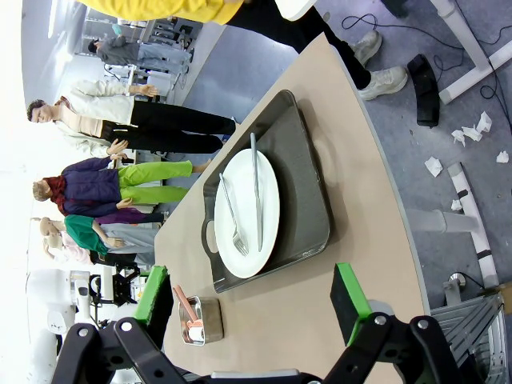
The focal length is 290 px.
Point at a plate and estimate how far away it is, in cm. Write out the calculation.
Location: (238, 179)
Edge pixels: (247, 149), (247, 278)
Size in pixels = 278 - 149 = 129 px
Actual size ≈ 26.0 cm
Distance = focal length * actual size / size in pixels = 290 * 26.0 / 129 = 58.4 cm
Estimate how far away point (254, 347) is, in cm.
54.4
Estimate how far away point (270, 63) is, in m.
2.168
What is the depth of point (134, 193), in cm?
265.1
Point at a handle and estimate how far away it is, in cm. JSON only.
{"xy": [221, 176], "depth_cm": 66.2}
